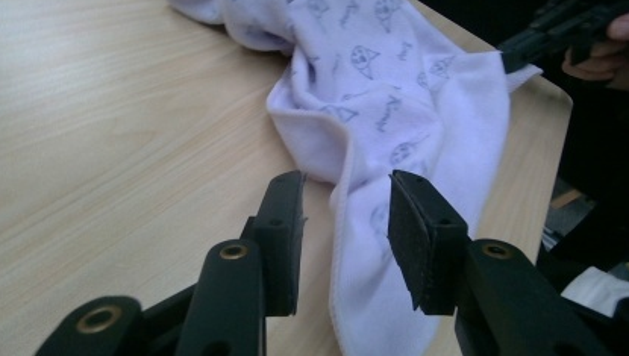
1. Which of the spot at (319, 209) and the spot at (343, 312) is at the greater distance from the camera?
the spot at (319, 209)
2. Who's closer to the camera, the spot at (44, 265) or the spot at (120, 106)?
the spot at (44, 265)
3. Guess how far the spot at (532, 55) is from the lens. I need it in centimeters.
approximately 31.0 centimeters
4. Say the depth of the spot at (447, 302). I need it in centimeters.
approximately 7.7 centimeters
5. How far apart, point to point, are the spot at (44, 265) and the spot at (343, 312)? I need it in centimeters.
approximately 13.4 centimeters
